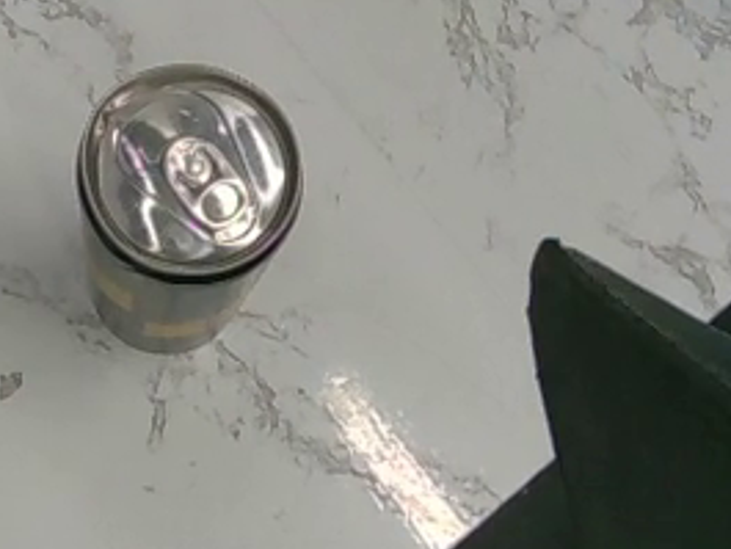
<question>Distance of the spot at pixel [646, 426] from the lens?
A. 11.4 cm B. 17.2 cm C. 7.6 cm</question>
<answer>A</answer>
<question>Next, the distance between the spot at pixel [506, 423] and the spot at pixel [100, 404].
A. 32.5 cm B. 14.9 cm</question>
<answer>B</answer>
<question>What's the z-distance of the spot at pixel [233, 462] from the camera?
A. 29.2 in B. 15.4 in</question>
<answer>B</answer>
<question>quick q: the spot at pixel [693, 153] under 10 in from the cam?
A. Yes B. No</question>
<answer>B</answer>
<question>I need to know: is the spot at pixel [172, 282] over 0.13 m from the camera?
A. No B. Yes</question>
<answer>B</answer>
